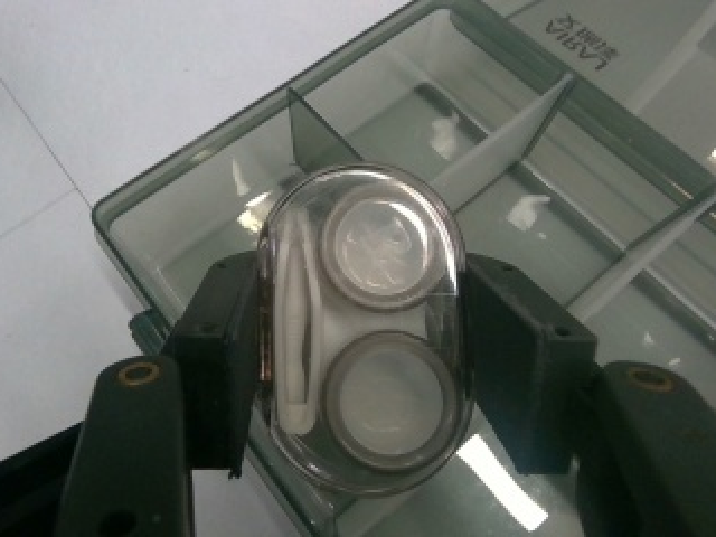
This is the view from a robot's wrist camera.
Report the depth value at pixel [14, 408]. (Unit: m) Looks like 0.137 metres.
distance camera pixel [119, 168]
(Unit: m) The depth is 0.170 metres.
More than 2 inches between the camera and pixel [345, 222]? yes
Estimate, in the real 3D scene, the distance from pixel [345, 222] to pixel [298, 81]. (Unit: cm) Looks like 7.2 centimetres.
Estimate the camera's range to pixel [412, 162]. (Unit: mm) Approximately 175 millimetres.
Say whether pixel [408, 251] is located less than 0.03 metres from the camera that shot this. no
